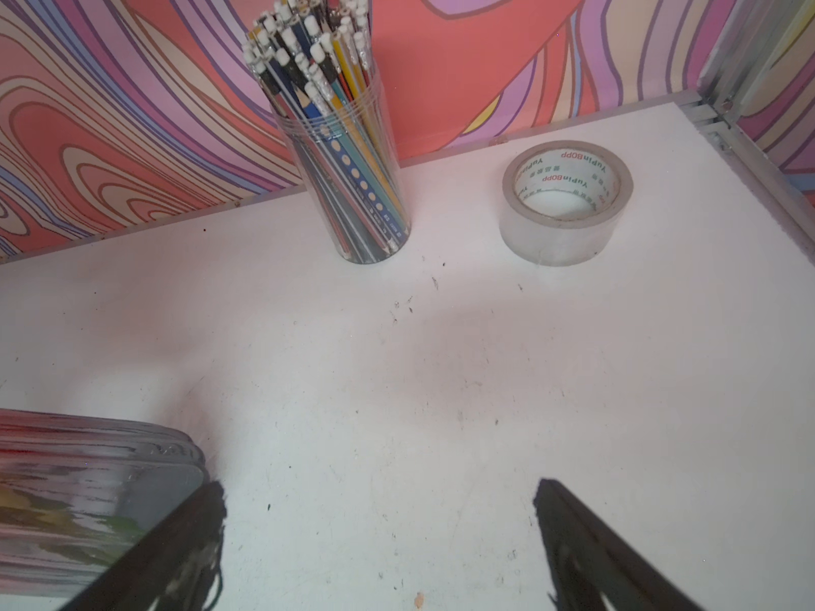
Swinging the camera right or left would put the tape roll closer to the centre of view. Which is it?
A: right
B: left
A
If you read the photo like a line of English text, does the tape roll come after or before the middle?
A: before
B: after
B
